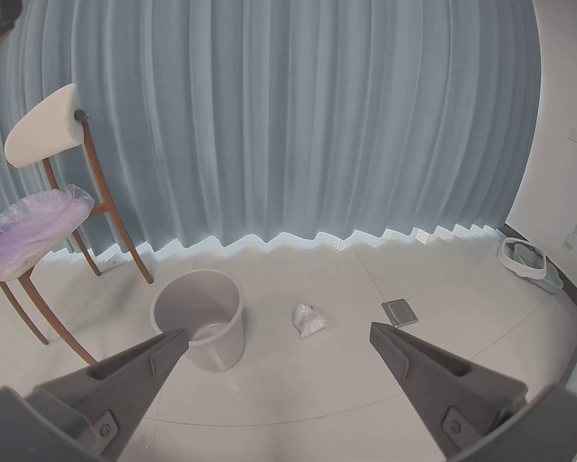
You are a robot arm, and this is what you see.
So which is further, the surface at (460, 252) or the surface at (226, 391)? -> The surface at (460, 252)
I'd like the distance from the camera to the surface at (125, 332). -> 20.3 inches
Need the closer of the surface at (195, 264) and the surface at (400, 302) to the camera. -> The surface at (400, 302)
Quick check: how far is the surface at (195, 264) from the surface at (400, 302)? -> 34.2 inches
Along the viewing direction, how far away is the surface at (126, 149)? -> 23.6 inches
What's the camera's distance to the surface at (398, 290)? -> 28.3 inches
